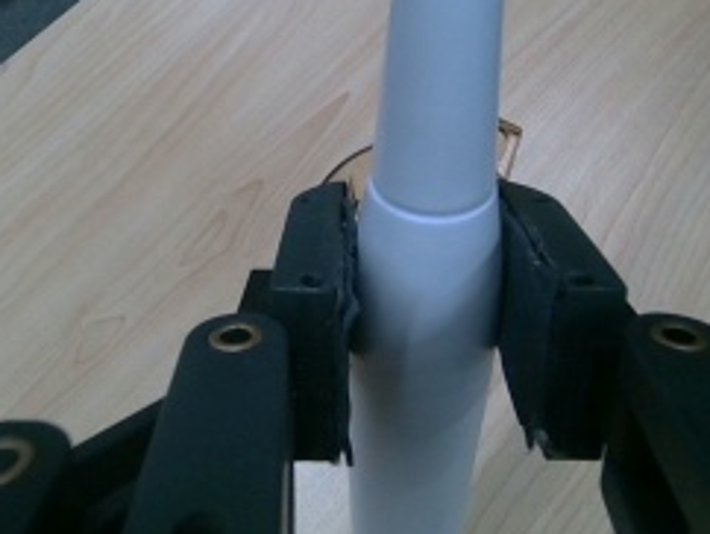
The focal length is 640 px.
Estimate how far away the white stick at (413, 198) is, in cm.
9.1
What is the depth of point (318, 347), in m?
0.077
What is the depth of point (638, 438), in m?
0.070
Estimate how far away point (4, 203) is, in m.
0.354
